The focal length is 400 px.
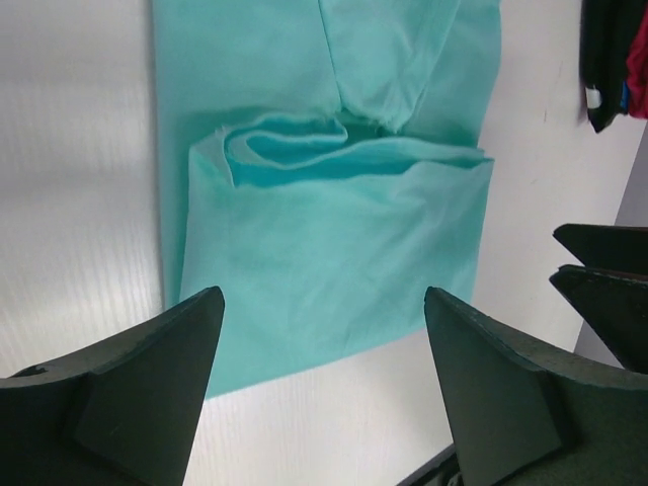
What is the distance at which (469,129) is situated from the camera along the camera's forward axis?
296 millimetres

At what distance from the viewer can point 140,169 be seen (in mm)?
179

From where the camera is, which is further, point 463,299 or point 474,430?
point 463,299

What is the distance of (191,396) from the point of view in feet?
0.390

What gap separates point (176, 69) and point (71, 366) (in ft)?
0.446

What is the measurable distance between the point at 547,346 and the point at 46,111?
0.609 ft

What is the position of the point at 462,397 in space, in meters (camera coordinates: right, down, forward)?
(0.040, 0.038, 0.109)

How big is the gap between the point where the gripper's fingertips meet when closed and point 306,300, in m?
0.104

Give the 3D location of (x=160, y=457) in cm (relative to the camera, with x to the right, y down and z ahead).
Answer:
(-3.8, 4.8, 9.7)

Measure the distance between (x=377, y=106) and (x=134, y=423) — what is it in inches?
8.06

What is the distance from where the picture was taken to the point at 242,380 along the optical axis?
9.87 inches

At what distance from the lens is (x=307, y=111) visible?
0.208 meters

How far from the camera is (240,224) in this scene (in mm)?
205

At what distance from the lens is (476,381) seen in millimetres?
98

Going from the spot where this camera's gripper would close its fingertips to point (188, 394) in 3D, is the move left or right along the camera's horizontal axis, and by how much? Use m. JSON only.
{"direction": "left", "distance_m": 0.035}

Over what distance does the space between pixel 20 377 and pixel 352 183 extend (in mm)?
188

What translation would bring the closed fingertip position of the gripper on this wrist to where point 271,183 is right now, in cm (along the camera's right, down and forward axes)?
(-2.0, -5.6, 5.0)

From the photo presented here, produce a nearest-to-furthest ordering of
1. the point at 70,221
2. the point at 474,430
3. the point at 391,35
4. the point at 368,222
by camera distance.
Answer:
the point at 474,430
the point at 70,221
the point at 391,35
the point at 368,222

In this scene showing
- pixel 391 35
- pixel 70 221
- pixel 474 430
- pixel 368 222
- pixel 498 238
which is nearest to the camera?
pixel 474 430

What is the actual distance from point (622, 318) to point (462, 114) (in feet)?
0.554

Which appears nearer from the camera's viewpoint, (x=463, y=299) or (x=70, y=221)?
(x=70, y=221)

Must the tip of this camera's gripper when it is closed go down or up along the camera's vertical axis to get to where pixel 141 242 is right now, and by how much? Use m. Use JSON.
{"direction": "up", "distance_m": 0.026}

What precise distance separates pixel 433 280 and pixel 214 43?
0.796 ft

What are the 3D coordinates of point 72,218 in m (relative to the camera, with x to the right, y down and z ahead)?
(-0.104, -0.019, 0.170)

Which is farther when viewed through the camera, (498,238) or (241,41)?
(498,238)

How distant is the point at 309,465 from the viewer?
13.45 inches

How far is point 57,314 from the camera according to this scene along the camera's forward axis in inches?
7.10
